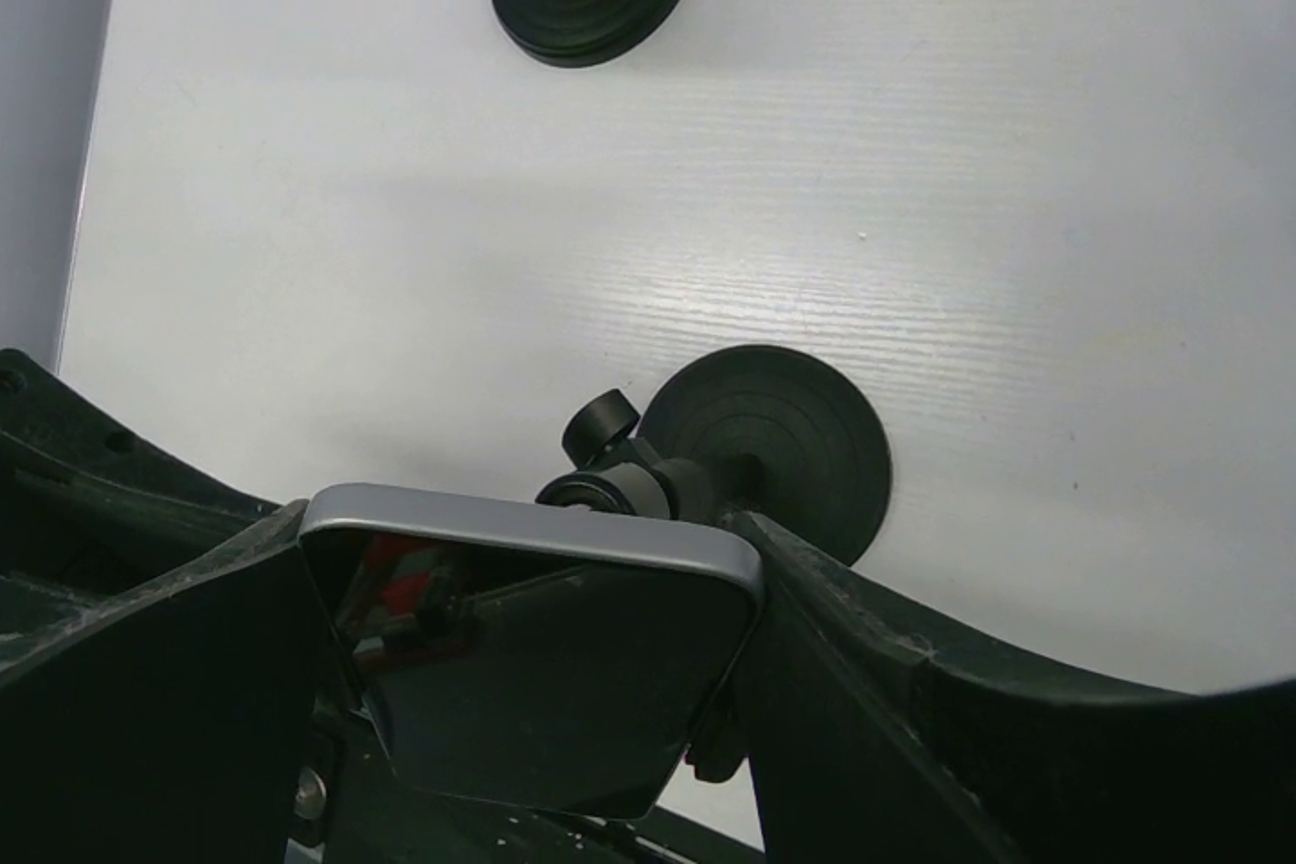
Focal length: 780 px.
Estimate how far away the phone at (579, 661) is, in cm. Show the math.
Real size ≈ 6.3 cm
Edges: (333, 628), (722, 681)
Size in pixels = √((722 - 333)² + (681 - 628)²) = 393 px
Distance from the camera = focal length · real size / size in pixels = 780 · 6.3 / 393 = 12.5 cm
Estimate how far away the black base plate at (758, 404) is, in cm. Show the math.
Real size ≈ 10.2 cm
Edges: (683, 371), (888, 499)
Size in pixels = √((888 - 683)² + (499 - 371)²) = 242 px
Distance from the camera = focal length · real size / size in pixels = 780 · 10.2 / 242 = 32.9 cm
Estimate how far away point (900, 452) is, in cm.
32.5
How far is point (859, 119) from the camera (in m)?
0.334
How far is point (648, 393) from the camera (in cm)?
37.5
